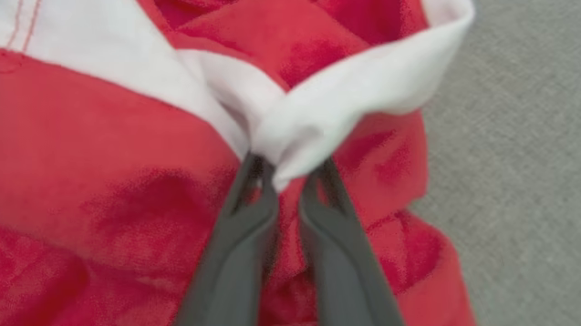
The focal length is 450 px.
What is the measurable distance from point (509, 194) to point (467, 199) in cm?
1.5

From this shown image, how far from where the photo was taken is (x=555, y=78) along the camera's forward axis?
17.8cm

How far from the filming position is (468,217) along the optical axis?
5.53 inches

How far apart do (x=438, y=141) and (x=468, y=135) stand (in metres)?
0.012

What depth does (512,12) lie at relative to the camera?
202mm

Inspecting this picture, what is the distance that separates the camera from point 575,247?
0.449 feet

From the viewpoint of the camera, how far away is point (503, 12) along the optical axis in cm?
20.1

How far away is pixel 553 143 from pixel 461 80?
1.55 inches

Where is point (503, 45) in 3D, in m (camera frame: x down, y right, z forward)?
(-0.051, 0.092, 0.187)

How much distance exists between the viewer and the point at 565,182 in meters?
0.149

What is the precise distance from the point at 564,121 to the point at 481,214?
5.8 cm

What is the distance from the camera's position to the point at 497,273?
131mm

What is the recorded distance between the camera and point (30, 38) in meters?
0.101

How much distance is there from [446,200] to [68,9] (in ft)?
0.391

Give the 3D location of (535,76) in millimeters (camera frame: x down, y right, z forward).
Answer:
(-35, 99, 177)

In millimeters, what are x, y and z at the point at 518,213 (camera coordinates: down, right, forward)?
(16, 72, 142)

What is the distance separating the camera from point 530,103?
16.8cm
